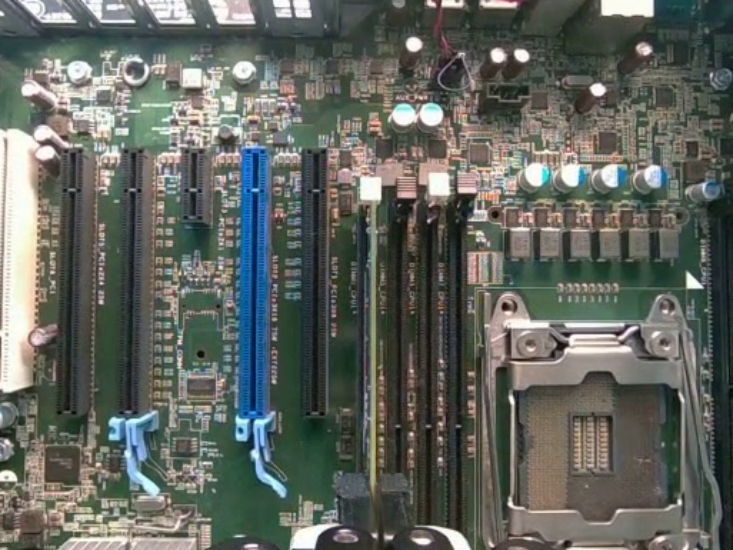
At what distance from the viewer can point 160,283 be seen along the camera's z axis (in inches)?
7.61

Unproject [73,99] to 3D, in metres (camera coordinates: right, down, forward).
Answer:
(-0.104, -0.062, 0.195)

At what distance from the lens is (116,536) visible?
188 millimetres

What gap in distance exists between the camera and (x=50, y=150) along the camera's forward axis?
18.2 centimetres

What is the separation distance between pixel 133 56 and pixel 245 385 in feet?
0.402

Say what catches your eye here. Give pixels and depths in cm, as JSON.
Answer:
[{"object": "green board", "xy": [205, 353], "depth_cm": 19.3}, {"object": "blue slot strip", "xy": [255, 280], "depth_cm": 18.8}, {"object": "square metal chip holder", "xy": [597, 425], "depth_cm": 19.6}]

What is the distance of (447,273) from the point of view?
196 mm

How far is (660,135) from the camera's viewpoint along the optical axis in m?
0.204

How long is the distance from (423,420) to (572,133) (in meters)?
0.114

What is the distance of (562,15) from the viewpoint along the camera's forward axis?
0.620 feet

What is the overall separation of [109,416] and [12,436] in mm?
34

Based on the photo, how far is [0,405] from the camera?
0.185m

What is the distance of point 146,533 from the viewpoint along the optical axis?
0.189 meters

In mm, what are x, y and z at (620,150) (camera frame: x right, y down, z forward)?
(91, -44, 203)

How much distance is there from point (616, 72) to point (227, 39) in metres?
0.140
